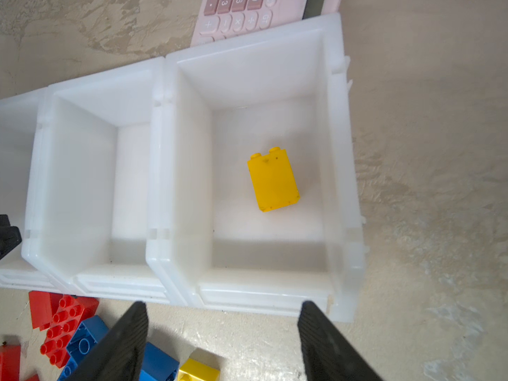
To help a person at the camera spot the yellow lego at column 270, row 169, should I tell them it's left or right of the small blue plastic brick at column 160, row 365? right
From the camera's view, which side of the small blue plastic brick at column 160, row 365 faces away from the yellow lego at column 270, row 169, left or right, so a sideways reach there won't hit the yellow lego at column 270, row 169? left
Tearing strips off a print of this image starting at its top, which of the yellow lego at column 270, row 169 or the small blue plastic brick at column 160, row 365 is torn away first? the yellow lego
